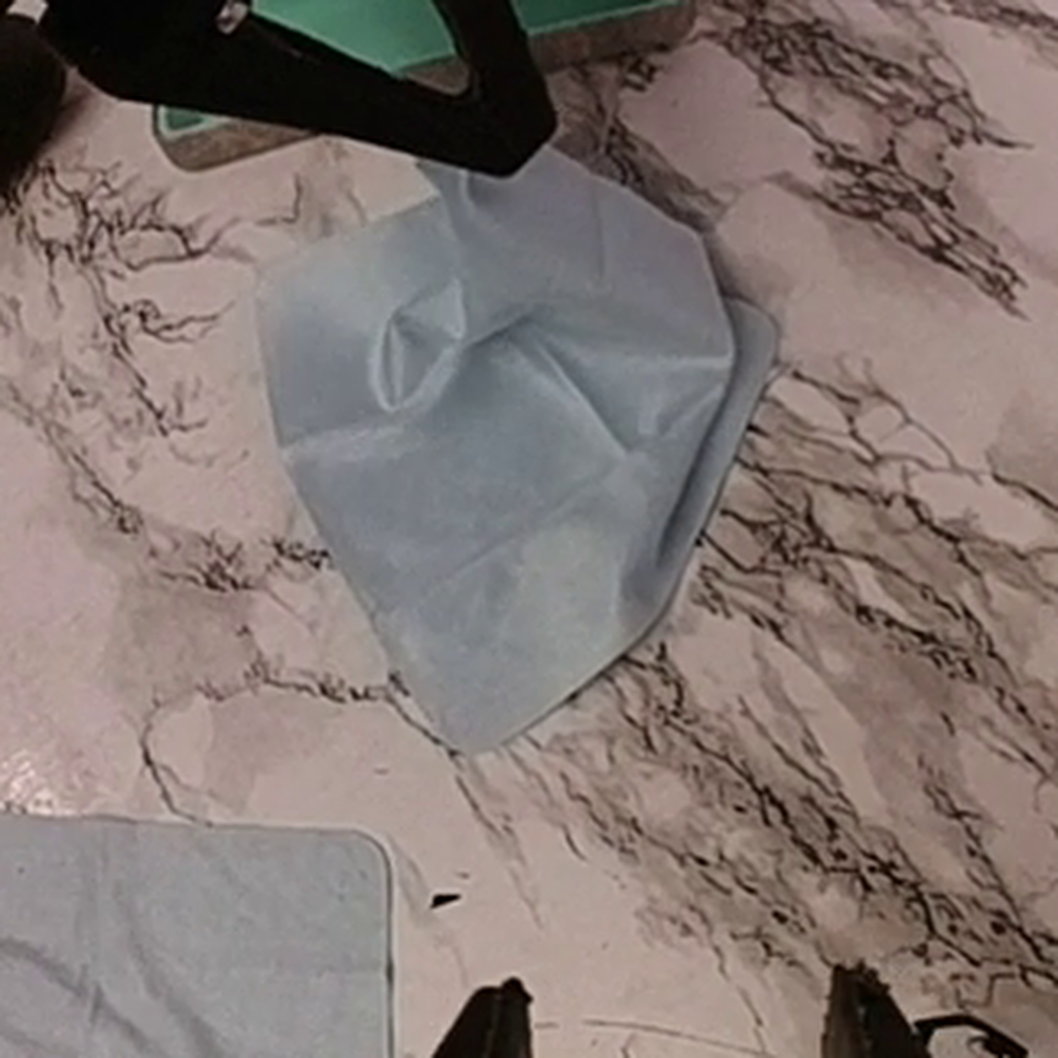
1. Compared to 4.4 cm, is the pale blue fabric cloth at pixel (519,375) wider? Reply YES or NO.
YES.
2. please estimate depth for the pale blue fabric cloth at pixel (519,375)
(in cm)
About 26.7 cm.
